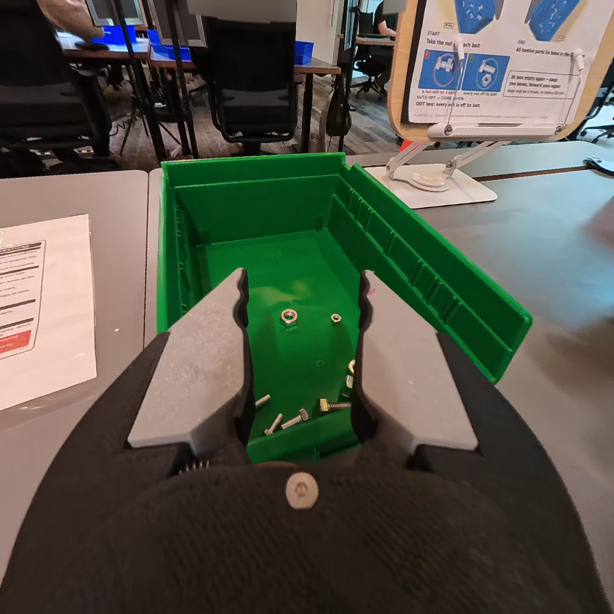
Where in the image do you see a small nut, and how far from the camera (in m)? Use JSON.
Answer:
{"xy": [336, 318], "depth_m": 0.288}

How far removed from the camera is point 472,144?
9.511 ft

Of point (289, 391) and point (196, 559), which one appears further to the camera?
point (289, 391)

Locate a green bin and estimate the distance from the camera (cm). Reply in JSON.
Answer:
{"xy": [260, 202], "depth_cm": 34.5}

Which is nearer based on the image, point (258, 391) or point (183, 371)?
point (183, 371)

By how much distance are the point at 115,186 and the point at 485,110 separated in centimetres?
56.5

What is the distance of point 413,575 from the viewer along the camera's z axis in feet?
0.139

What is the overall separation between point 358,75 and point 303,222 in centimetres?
571.7

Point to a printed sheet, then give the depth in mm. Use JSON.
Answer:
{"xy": [33, 310], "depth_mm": 273}

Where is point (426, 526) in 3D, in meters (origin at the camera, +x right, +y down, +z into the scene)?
(0.019, 0.036, 0.047)

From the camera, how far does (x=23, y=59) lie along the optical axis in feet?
4.006

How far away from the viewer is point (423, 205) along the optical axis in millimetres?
474

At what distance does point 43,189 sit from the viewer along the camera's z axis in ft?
1.387

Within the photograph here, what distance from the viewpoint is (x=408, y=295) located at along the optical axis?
0.868ft

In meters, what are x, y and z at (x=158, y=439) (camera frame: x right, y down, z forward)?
(-0.033, 0.029, 0.062)

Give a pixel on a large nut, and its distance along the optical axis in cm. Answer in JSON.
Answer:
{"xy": [289, 317], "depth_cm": 28.5}

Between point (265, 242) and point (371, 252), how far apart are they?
14.4cm

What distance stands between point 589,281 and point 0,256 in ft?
2.395

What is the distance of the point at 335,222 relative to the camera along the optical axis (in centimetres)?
37.8

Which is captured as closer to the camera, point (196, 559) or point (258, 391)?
point (196, 559)

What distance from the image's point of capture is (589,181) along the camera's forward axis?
61.3 centimetres
